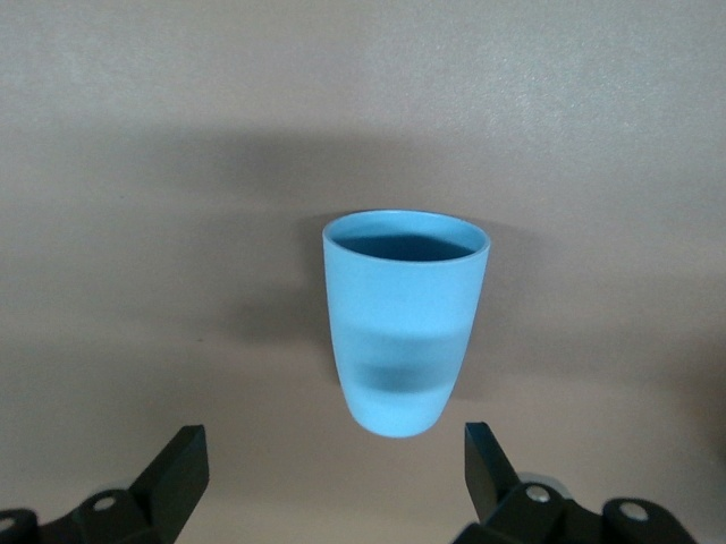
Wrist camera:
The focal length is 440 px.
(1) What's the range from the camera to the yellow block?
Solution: yellow block not visible
